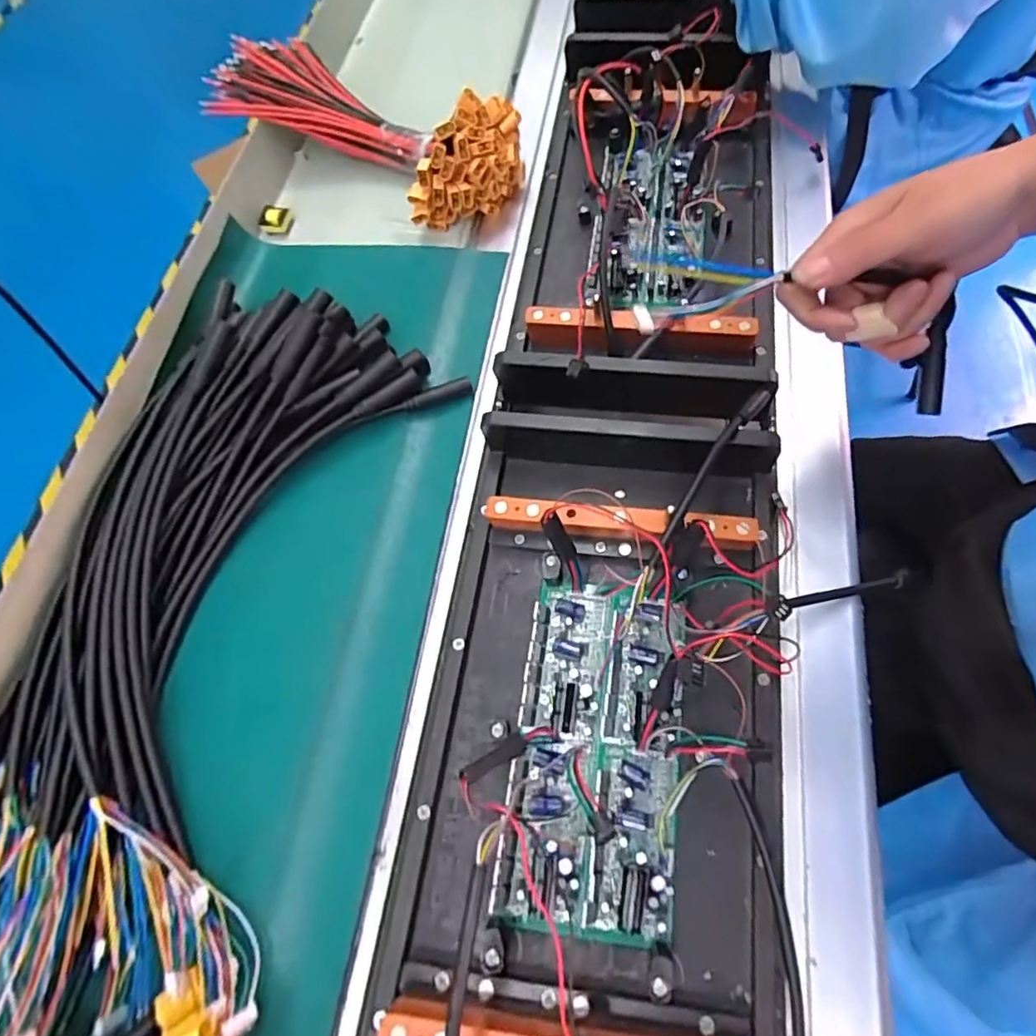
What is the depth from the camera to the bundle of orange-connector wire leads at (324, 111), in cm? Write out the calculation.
Edges: (206, 83), (525, 173)
Actual span across the view ≈ 28.1 cm
Apparent span = sqrt((525 - 206)^2 + (173 - 83)^2) = 331 px
Focal length ≈ 580 px
Distance from the camera = focal length * actual span / apparent span = 580 * 28.1 / 331 = 49.2 cm
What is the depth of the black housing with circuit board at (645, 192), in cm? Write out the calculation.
Edges: (707, 8), (707, 417)
Actual span across the view ≈ 32.9 cm
Apparent span = 417 - 8 = 409 px
Distance from the camera = focal length * actual span / apparent span = 580 * 32.9 / 409 = 46.7 cm
